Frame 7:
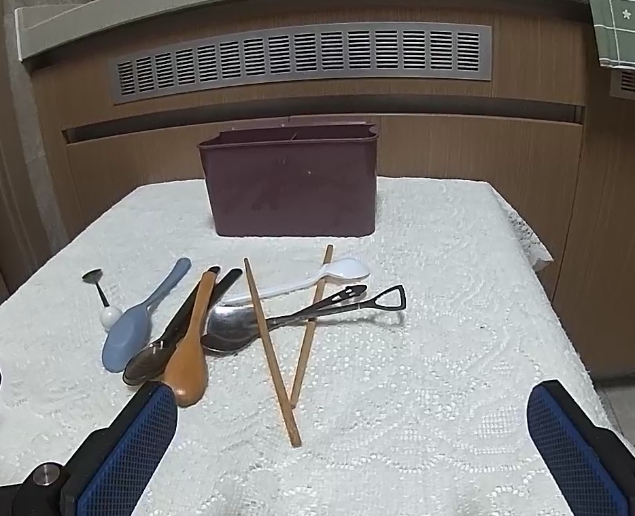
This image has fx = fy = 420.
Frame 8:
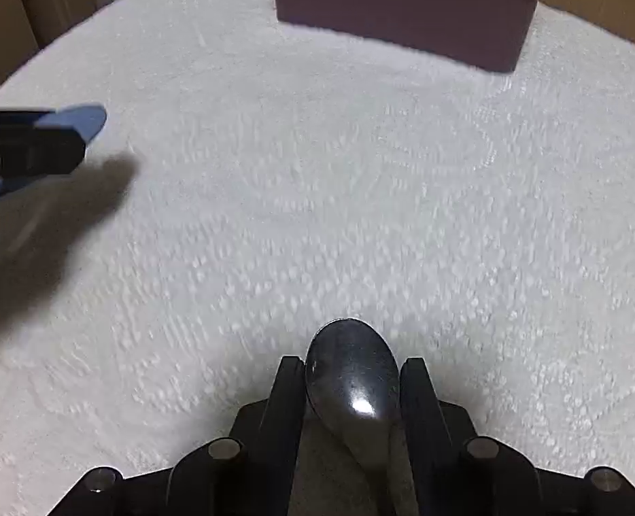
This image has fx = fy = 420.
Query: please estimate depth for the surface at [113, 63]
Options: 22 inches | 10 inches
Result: 10 inches
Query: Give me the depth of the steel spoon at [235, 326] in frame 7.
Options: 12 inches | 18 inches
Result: 12 inches
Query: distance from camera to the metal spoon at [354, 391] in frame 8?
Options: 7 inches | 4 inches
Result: 4 inches
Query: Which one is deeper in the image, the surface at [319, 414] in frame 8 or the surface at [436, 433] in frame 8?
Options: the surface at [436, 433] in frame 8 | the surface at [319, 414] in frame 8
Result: the surface at [319, 414] in frame 8
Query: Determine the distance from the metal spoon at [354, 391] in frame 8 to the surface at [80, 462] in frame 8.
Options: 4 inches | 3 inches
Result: 4 inches
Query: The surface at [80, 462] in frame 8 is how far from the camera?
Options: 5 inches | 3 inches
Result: 5 inches
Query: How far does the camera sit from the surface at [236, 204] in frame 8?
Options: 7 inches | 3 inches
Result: 7 inches
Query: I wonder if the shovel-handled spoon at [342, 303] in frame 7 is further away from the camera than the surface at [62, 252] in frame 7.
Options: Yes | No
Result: No
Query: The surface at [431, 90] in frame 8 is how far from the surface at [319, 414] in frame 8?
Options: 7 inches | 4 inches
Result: 7 inches
